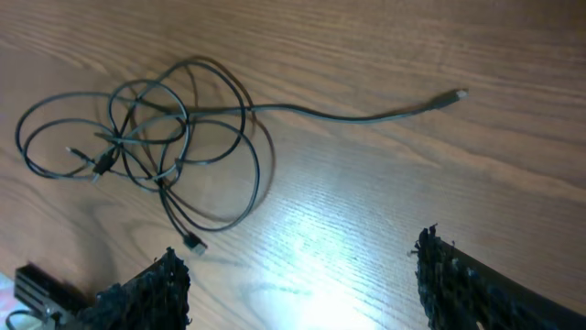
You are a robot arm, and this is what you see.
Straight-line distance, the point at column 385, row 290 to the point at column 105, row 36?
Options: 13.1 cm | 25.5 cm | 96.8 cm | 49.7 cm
49.7 cm
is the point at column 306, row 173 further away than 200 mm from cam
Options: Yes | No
Yes
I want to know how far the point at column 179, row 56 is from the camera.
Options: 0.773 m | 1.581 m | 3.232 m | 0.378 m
0.378 m
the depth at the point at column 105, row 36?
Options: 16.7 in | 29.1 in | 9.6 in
16.7 in
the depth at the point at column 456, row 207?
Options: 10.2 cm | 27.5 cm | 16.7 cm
27.5 cm
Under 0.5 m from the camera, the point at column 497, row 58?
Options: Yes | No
Yes
